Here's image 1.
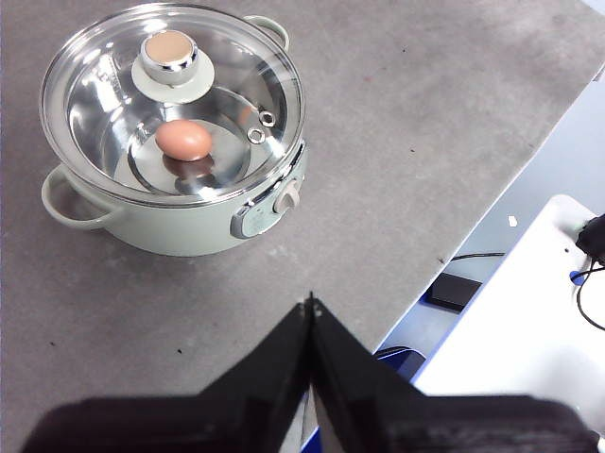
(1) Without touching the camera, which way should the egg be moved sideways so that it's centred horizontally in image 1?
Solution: Right
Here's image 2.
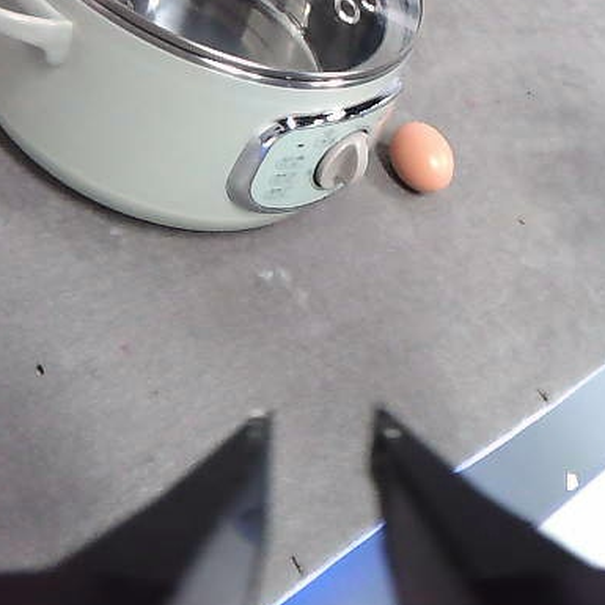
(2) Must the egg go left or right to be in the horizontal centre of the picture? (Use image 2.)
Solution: Left
